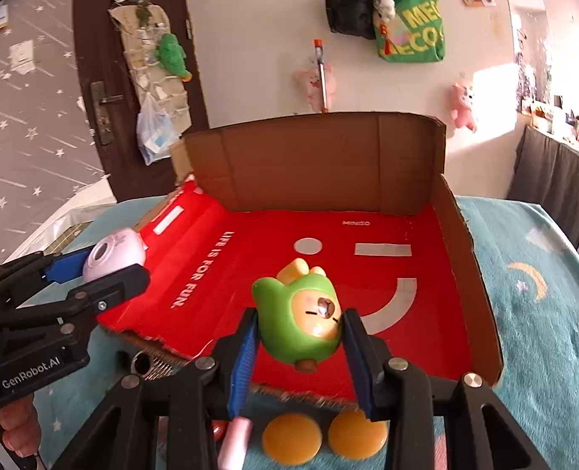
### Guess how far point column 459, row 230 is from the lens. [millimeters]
186 millimeters

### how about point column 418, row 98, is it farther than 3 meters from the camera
No

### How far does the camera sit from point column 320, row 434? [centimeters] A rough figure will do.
13 centimeters

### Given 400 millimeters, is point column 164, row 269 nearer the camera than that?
Yes

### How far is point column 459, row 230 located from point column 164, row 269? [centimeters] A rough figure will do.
32 centimeters

